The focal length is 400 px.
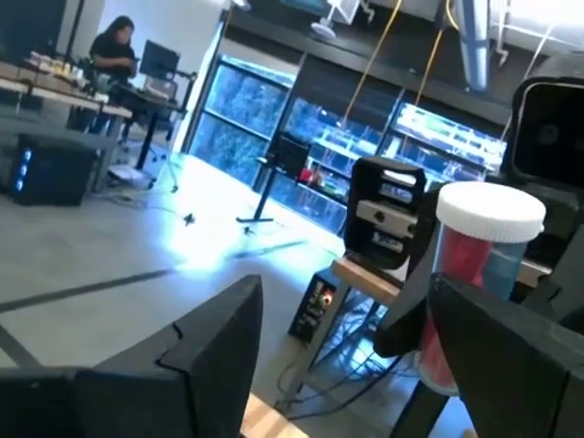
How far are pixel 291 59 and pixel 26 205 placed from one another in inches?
131.90

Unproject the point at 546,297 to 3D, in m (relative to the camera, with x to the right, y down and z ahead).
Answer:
(0.080, 0.025, 0.118)

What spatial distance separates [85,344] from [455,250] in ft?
7.082

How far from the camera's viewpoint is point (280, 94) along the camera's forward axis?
16.313ft

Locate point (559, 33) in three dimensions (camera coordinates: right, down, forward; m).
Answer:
(2.590, -1.800, 3.676)

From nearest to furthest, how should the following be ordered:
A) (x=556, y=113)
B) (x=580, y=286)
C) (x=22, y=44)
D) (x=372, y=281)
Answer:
(x=580, y=286)
(x=556, y=113)
(x=372, y=281)
(x=22, y=44)

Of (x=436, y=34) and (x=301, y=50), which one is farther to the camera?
(x=301, y=50)

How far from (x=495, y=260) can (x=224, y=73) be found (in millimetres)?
5526

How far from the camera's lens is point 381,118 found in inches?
180.84

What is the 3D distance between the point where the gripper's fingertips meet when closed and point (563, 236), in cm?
10.0

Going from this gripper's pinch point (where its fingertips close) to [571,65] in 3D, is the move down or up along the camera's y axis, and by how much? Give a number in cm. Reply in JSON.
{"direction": "up", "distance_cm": 7.9}

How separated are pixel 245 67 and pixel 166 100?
1559 millimetres

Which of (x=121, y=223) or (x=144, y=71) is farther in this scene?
(x=144, y=71)

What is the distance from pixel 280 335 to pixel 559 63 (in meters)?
2.631

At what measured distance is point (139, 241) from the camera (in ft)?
9.993

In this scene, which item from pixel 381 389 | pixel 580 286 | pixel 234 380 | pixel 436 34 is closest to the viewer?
pixel 234 380

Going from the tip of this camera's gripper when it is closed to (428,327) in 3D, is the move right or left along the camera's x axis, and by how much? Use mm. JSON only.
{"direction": "right", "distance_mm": 23}

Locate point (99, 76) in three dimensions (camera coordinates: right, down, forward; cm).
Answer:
(-152.8, -113.4, 320.1)

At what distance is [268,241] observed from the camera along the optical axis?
13.627ft

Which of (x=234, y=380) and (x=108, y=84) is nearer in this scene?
(x=234, y=380)

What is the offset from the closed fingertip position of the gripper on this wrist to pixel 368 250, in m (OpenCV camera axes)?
(0.027, -0.003, 0.109)

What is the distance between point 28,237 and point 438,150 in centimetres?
391.4

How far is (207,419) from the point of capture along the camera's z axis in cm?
6.7

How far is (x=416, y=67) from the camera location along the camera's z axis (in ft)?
14.465

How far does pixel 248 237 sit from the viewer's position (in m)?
4.034

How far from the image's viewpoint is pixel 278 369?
2.293 meters

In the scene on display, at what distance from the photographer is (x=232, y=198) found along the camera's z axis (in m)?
4.974
